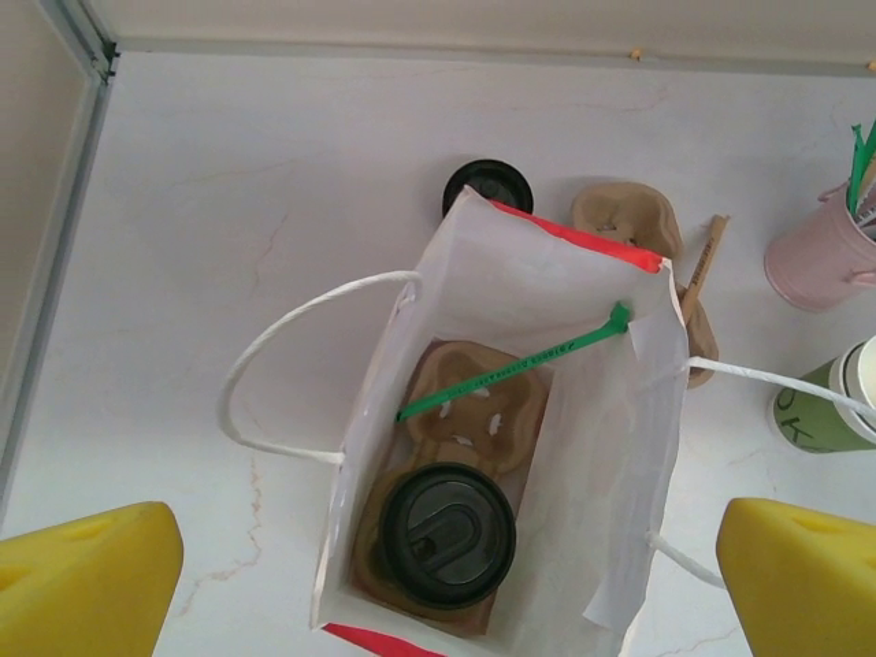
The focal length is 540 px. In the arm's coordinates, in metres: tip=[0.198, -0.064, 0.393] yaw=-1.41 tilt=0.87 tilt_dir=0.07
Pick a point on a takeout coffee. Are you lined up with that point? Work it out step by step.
Takeout coffee: pixel (448, 535)
Going straight down, the gripper lands at: (405, 553)
Error right in the image ≈ 0.026 m
Error up in the image ≈ 0.010 m
Image right, in the arm's axes = (cos(yaw), sin(yaw)) = (cos(-1.41), sin(-1.41)) = (0.160, -0.987)
Image up, in the arm's axes = (-sin(yaw), cos(yaw)) = (0.987, 0.160)
Move = error right · image right + error up · image up = 0.026 · (0.160, -0.987) + 0.010 · (0.987, 0.160) = (0.014, -0.024) m
Goal = tip + move = (0.198, -0.064) + (0.014, -0.024) = (0.212, -0.088) m
Length of the move = √(0.014² + (-0.024)²) = 0.028 m
Lined up (within 0.02 m)? 0.028 ≥ 0.02, so no
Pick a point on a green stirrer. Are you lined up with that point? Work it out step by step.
Green stirrer: pixel (520, 367)
Going straight down, the gripper lands at: (405, 553)
Error right in the image ≈ 0.080 m
Error up in the image ≈ 0.122 m
Image right, in the arm's axes = (cos(yaw), sin(yaw)) = (cos(-1.41), sin(-1.41)) = (0.160, -0.987)
Image up, in the arm's axes = (-sin(yaw), cos(yaw)) = (0.987, 0.160)
Move = error right · image right + error up · image up = 0.080 · (0.160, -0.987) + 0.122 · (0.987, 0.160) = (0.133, -0.059) m
Goal = tip + move = (0.198, -0.064) + (0.133, -0.059) = (0.331, -0.123) m
Length of the move = √(0.133² + (-0.059)²) = 0.145 m
Lined up (within 0.02 m)? 0.145 ≥ 0.02, so no
